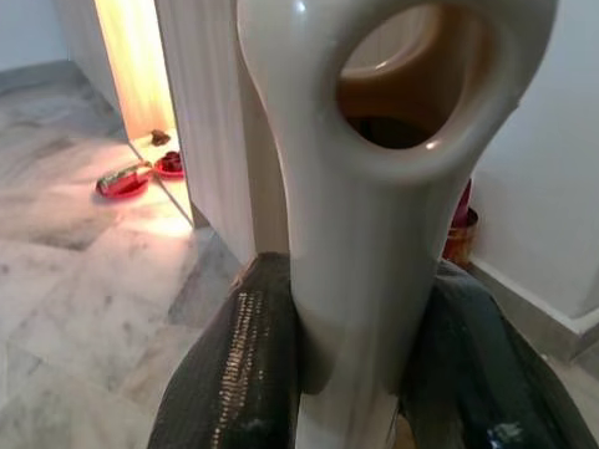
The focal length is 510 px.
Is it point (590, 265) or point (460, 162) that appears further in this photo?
point (590, 265)

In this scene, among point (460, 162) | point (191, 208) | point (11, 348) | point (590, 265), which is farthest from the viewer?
point (191, 208)

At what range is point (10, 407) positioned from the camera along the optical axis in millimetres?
957

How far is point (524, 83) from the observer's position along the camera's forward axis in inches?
2.50

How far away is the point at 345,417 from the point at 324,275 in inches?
1.43

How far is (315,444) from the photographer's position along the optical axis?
3.97 inches

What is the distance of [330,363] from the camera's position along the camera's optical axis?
79 millimetres

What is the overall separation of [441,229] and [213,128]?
3.259 ft

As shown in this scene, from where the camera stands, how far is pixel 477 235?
1.096m

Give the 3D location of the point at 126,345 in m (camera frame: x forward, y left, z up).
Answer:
(1.072, 0.364, -0.256)

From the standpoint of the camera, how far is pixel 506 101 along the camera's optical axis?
6.2 centimetres

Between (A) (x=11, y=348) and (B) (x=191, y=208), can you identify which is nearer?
(A) (x=11, y=348)

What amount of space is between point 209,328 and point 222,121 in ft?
3.034

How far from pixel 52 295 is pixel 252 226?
556 millimetres

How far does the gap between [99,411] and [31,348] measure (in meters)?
0.248

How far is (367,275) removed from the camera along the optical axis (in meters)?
0.066

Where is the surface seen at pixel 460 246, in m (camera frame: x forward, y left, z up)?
(1.013, -0.325, -0.046)

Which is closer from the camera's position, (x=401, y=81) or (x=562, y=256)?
(x=401, y=81)

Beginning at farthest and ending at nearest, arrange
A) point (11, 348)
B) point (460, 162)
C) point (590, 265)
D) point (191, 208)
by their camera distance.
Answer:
point (191, 208)
point (11, 348)
point (590, 265)
point (460, 162)

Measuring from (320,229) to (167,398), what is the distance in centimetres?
3.0

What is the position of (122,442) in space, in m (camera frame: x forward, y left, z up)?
(0.892, 0.312, -0.386)

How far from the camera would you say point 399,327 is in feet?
0.242

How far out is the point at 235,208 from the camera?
3.475 ft
